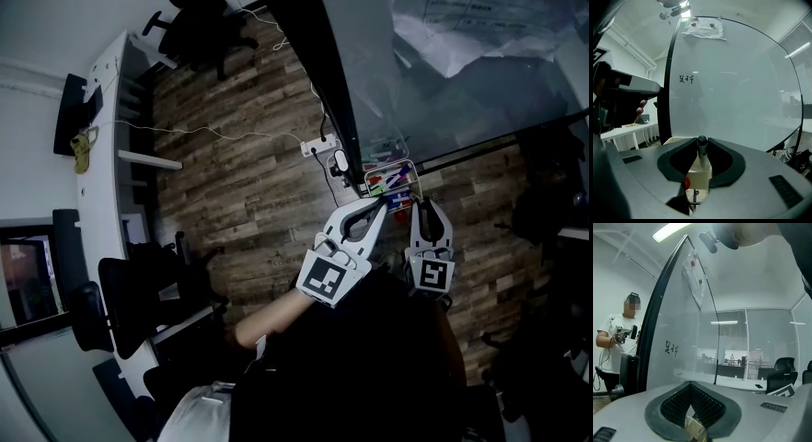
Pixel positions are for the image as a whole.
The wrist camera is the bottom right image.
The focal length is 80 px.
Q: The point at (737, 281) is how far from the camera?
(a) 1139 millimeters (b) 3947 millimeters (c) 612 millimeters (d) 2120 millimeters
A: d
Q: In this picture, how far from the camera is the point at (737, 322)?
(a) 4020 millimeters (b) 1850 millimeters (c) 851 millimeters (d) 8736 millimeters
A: b
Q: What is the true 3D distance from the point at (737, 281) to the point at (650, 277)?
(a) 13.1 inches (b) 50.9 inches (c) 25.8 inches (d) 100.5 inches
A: d
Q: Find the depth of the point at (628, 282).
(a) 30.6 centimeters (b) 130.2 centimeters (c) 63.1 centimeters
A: b
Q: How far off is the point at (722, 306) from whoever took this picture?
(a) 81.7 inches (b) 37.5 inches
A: a
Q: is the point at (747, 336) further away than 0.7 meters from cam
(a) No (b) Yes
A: b
